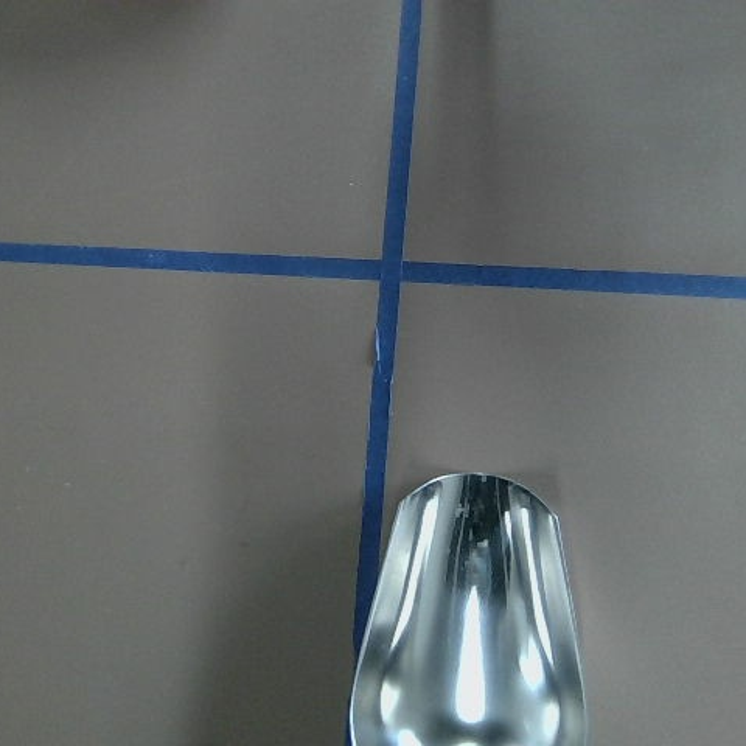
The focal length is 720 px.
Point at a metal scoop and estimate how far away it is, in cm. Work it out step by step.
Position in the image: (470, 622)
Opposite edges: (370, 609), (574, 609)
Apparent span = 574 - 370 = 204 px
Actual span ~ 8.9 cm
Distance = focal length * actual span / apparent span = 720 * 8.9 / 204 = 31.4 cm
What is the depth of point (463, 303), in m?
0.34
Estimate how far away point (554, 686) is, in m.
0.30
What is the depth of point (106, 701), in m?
0.36
